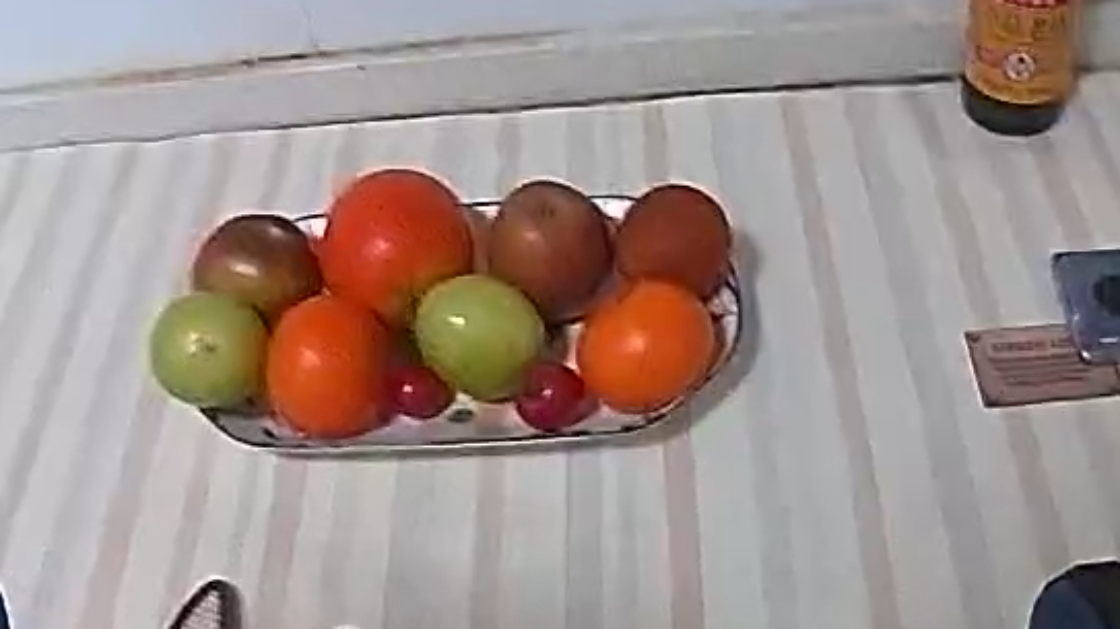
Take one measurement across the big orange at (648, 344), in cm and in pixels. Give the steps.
True span: about 6.2 cm
Edges: (593, 393), (700, 299)
Span in pixels = sqrt((700 - 593)^2 + (393 - 299)^2) = 142 px
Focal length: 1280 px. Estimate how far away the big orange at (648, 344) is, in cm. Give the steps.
Depth = focal length * true span / span in pixels = 1280 * 6.2 / 142 = 55.9 cm
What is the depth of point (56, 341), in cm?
66.7
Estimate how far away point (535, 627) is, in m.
0.510
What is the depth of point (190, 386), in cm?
55.1
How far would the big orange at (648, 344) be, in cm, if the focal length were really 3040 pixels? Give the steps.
Depth = focal length * true span / span in pixels = 3040 * 6.2 / 142 = 132.7 cm
